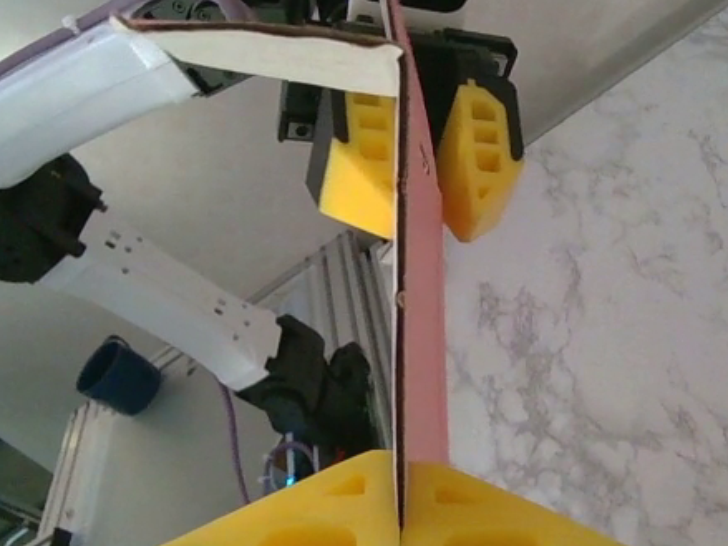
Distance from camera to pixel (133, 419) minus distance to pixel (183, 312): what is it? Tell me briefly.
Around 0.448 metres deeper.
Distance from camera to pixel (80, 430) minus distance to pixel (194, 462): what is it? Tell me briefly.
Around 0.230 metres deeper.
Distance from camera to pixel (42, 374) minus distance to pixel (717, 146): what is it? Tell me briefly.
Around 0.936 metres deeper.
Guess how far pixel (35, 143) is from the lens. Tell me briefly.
It's about 0.413 metres away.
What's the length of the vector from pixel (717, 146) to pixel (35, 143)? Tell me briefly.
My estimate is 0.577 metres.
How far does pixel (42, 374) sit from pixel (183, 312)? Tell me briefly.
It comes to 1.175 metres.
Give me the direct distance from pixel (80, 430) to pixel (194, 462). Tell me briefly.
They're about 0.331 metres apart.
